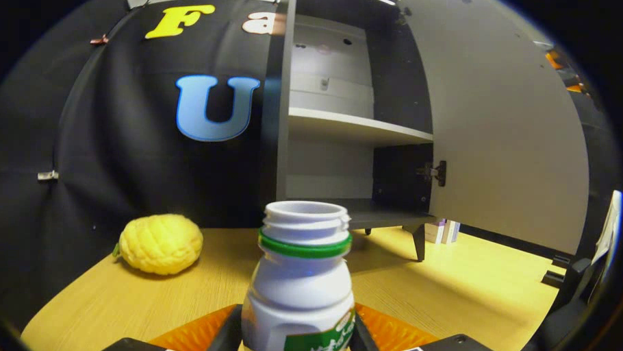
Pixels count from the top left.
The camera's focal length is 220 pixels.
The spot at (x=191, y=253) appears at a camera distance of 35.5 centimetres.
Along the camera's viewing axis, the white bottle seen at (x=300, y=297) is 7.6 centimetres out.
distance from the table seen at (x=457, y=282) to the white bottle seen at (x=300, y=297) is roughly 47.0 centimetres
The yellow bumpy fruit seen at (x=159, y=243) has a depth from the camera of 30.7 centimetres.
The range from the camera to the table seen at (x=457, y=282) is 34.6 centimetres.
